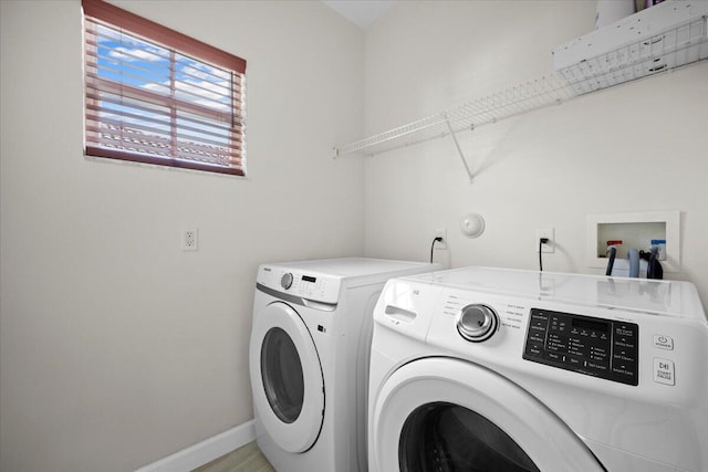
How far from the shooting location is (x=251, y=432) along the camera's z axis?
170 centimetres

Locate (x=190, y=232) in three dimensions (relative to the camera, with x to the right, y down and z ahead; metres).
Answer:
(-0.80, -0.02, 1.51)

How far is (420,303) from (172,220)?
1.24 meters

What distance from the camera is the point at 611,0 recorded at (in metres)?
1.06

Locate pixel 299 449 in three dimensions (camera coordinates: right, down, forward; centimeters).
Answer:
(-22, 86, 124)

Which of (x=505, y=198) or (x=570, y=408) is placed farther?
(x=505, y=198)

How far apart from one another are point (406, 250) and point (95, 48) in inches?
71.4

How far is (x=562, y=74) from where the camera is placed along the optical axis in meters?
1.15

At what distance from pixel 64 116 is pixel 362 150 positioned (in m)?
1.60

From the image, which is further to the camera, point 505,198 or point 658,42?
point 505,198

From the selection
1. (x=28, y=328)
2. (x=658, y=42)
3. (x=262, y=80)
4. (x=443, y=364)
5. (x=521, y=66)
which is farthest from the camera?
(x=262, y=80)

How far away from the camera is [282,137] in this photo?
1.85 meters

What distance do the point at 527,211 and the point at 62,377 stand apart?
6.84 feet

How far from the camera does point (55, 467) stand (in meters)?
1.20

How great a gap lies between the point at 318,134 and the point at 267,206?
0.61m

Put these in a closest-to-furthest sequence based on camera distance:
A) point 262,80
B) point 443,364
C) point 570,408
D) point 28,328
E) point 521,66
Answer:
point 570,408 < point 443,364 < point 28,328 < point 521,66 < point 262,80

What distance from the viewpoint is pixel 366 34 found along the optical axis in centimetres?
232

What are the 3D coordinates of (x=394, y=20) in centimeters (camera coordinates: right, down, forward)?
(27, -145, 208)

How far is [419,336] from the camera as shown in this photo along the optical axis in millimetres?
782

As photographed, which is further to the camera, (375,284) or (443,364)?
(375,284)

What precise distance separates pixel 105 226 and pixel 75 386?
65 cm

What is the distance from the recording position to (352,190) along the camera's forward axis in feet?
7.32

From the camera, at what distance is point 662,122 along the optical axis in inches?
44.0
